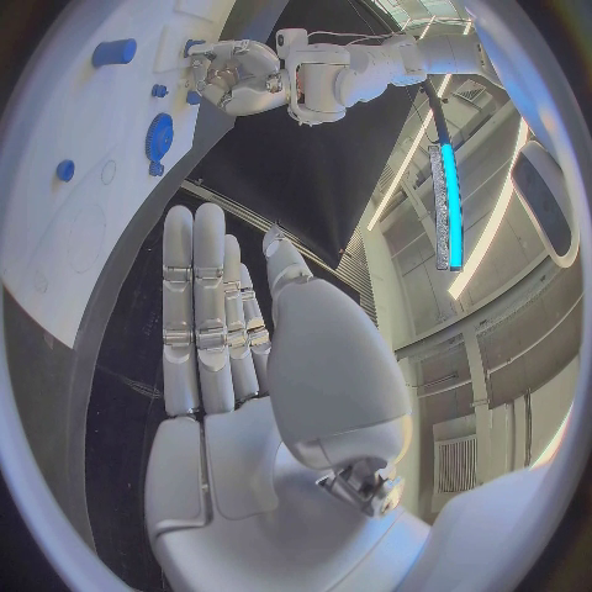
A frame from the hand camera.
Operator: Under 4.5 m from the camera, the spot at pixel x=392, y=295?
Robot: yes
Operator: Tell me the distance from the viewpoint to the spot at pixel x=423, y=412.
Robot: about 1.54 m
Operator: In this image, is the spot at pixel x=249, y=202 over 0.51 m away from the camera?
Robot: yes
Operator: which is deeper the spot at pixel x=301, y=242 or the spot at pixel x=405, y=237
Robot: the spot at pixel x=405, y=237
